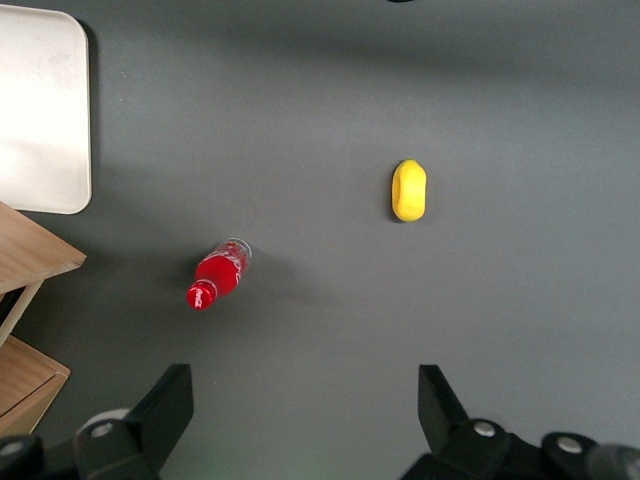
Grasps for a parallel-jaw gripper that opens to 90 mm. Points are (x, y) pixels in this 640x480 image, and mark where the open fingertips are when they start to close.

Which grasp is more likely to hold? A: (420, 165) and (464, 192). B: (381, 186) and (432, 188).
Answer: B

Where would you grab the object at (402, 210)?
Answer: [[386, 190], [427, 190]]

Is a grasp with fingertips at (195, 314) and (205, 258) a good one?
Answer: Yes

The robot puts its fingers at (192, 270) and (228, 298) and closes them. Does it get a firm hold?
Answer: Yes

